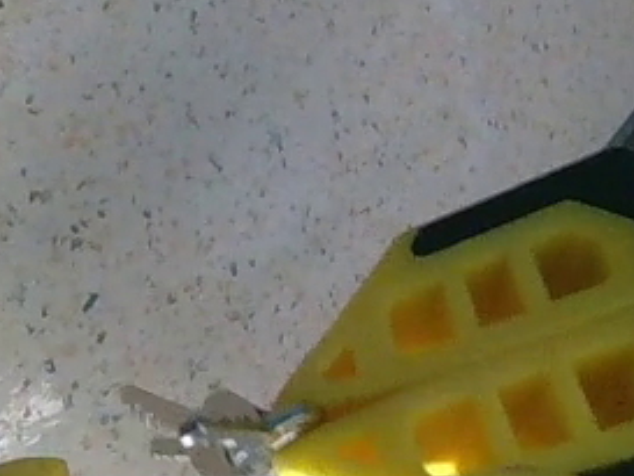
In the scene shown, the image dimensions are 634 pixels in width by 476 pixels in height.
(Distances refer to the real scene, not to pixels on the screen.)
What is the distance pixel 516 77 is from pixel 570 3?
0.223 feet

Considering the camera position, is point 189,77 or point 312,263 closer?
point 189,77

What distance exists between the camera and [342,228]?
0.289m

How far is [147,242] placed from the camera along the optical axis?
22.9cm

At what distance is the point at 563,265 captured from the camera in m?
0.141

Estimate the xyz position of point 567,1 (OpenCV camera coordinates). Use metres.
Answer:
(0.116, -0.110, 0.419)

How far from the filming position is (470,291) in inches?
5.59

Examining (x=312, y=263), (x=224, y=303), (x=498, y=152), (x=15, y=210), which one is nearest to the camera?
(x=15, y=210)

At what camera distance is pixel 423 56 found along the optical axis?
0.326 meters

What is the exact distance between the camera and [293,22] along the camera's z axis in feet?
0.892

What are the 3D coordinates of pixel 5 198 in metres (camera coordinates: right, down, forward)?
(-0.069, -0.009, 0.198)

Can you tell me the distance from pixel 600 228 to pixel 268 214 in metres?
0.138

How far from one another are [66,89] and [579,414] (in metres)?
0.140

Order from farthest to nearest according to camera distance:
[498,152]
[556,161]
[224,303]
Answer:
[556,161] → [498,152] → [224,303]

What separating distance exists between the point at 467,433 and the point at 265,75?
0.505 ft

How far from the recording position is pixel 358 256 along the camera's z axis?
296 millimetres

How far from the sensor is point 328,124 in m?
0.284

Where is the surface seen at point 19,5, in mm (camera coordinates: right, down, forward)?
(-68, -53, 200)

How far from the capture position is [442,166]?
1.098 ft

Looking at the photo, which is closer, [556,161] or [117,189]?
[117,189]

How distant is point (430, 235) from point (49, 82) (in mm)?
106

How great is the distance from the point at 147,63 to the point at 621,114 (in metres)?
0.306

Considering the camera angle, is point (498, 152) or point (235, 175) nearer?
point (235, 175)
